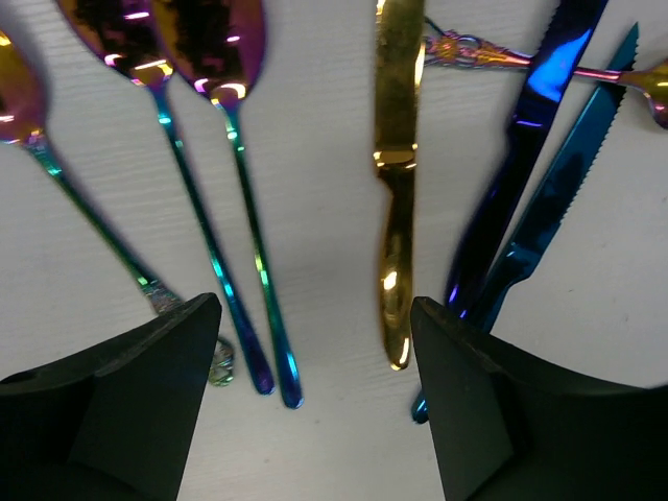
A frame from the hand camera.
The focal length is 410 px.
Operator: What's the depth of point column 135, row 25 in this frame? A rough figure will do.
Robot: Point column 135, row 25 sits about 13cm away.
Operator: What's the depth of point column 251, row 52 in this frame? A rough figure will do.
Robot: Point column 251, row 52 sits about 15cm away.
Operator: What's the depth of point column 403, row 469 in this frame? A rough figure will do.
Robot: Point column 403, row 469 sits about 25cm away.
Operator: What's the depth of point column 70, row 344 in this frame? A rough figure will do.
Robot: Point column 70, row 344 sits about 20cm away.
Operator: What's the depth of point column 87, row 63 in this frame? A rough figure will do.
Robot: Point column 87, row 63 sits about 15cm away.
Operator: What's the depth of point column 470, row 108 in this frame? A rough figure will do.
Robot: Point column 470, row 108 sits about 18cm away.
